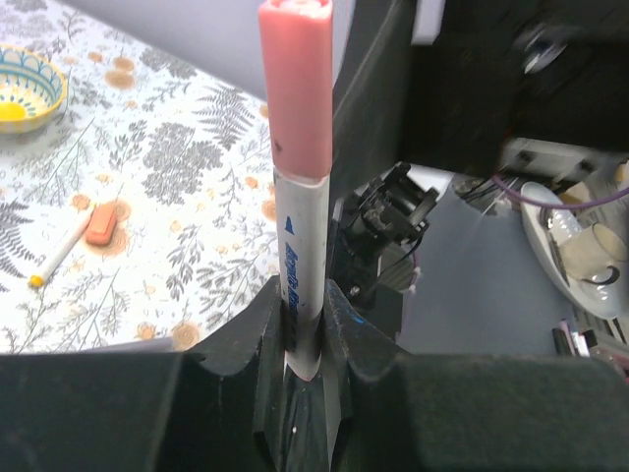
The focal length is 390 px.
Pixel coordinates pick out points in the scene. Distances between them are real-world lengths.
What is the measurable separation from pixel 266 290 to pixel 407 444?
0.304 ft

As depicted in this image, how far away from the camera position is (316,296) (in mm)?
113

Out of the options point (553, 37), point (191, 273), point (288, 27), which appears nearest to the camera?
point (288, 27)

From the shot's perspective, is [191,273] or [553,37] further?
[191,273]

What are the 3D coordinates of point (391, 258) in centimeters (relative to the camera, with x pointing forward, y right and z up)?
(58.0, 12.8, -2.8)

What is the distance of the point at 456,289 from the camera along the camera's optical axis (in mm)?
617

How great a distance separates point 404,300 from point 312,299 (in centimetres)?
47.1

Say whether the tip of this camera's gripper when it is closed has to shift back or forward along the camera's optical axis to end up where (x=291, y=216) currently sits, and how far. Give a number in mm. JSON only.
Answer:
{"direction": "back", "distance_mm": 56}

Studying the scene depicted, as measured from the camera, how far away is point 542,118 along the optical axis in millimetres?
147

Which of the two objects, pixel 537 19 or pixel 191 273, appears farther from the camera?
pixel 191 273

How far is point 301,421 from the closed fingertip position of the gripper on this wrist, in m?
0.31

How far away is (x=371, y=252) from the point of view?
1.748 feet

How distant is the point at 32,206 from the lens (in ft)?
1.35

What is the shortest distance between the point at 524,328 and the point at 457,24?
0.61 metres

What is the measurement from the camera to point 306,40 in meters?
0.06

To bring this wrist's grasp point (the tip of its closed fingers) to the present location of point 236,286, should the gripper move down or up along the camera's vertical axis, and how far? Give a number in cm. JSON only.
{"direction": "down", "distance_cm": 3.8}

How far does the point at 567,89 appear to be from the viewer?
0.14 m

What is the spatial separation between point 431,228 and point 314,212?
2.054 ft

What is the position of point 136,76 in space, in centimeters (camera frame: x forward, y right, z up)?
(58.5, -26.1, 25.0)

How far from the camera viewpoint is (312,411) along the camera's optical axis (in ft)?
1.35

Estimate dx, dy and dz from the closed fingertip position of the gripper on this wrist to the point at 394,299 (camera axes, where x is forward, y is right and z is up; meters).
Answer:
(0.399, 0.126, -0.067)

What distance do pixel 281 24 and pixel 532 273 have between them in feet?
2.65

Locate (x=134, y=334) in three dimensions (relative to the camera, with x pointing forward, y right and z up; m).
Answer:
(0.381, -0.172, -0.095)

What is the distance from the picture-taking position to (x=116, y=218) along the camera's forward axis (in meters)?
0.44

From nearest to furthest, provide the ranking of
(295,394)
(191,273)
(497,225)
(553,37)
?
(553,37)
(295,394)
(191,273)
(497,225)

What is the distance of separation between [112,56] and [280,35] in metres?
0.65
